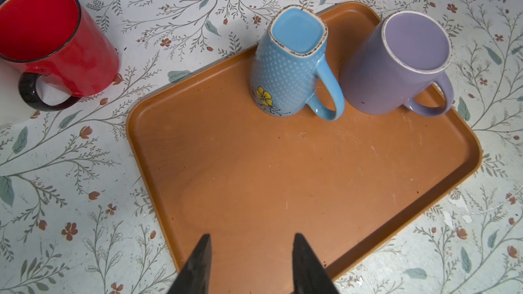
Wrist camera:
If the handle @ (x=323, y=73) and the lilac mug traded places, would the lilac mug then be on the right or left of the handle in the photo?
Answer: left
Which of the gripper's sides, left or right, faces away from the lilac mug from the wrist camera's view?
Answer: left
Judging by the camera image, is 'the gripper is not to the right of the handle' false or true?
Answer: true
